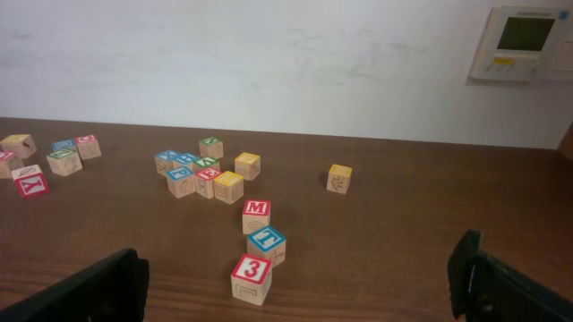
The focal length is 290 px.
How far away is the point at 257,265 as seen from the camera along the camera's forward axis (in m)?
0.28

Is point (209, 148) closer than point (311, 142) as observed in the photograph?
Yes

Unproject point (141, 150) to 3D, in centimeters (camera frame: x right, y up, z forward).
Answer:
(-26.3, 1.8, 53.2)

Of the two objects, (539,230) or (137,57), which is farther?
(137,57)

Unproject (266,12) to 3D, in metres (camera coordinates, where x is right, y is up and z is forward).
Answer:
(-0.032, 0.270, 0.530)

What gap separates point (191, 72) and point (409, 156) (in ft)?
1.52

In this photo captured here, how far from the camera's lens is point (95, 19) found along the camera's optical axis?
543 millimetres

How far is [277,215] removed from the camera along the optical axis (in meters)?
0.39

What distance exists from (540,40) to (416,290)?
1.721 ft

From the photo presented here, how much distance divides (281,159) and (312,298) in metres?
0.28

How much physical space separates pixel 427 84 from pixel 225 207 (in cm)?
46.3

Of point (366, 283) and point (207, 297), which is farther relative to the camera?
point (366, 283)

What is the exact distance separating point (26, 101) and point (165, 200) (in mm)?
485

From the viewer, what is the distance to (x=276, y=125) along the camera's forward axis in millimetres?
632

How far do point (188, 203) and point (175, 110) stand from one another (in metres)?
0.29

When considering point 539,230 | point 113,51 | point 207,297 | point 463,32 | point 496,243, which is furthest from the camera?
point 113,51

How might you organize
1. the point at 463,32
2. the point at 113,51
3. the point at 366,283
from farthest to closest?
the point at 113,51 > the point at 463,32 > the point at 366,283

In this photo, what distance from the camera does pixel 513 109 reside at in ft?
1.94

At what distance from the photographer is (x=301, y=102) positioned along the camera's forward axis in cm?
60.7

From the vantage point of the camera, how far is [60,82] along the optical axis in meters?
0.60

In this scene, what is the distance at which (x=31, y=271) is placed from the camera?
29.2 centimetres

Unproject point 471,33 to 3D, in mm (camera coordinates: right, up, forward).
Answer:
(346, 234, 531)

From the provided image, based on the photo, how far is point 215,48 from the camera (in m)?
0.56
